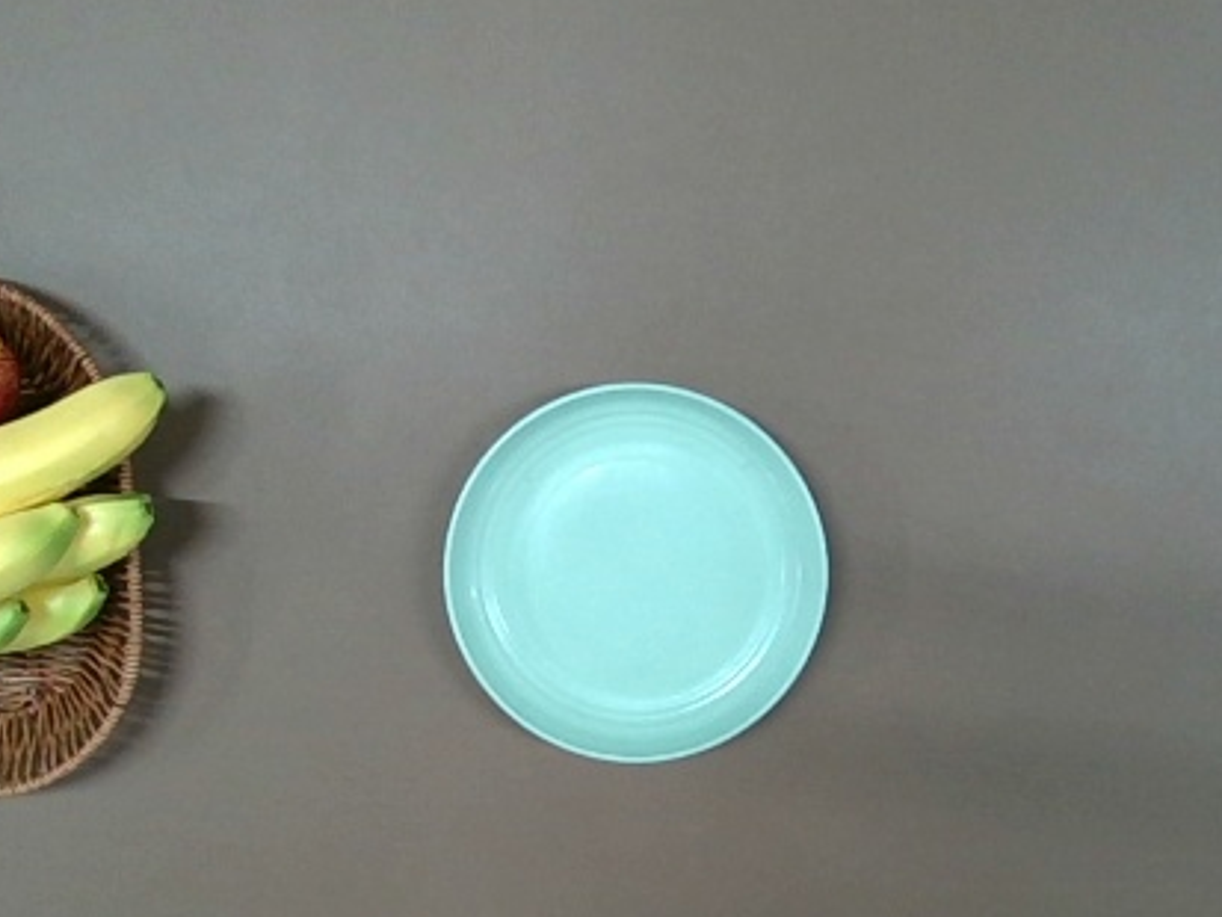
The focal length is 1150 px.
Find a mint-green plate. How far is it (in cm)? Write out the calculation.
Location: (634, 539)
Opposite edges: (445, 573), (826, 573)
Apparent size = 826 - 445 = 381 px
Physical size ≈ 19.9 cm
Distance from the camera = focal length · physical size / apparent size = 1150 · 19.9 / 381 = 60.1 cm
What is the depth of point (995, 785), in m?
0.634
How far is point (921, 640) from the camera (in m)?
0.622
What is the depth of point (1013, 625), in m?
0.619
